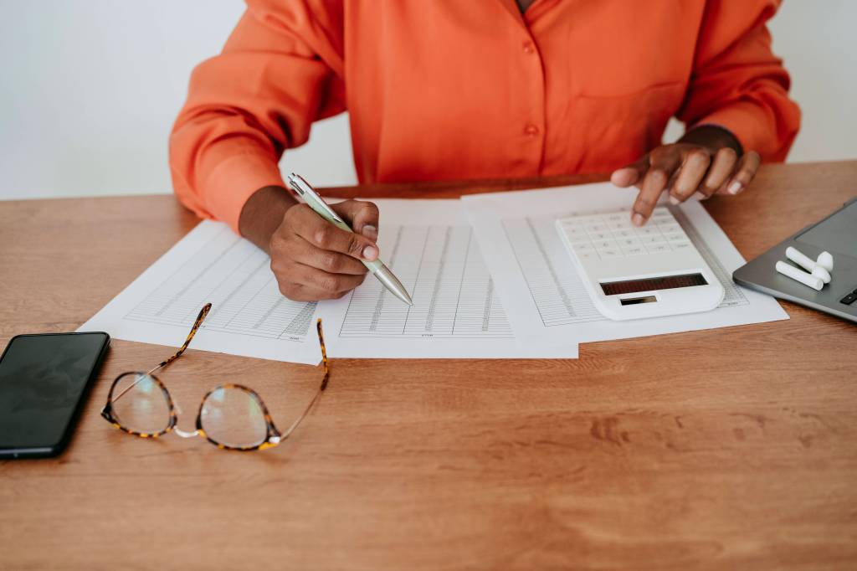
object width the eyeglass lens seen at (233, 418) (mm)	47
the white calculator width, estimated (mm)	96
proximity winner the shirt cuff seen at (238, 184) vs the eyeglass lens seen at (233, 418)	eyeglass lens
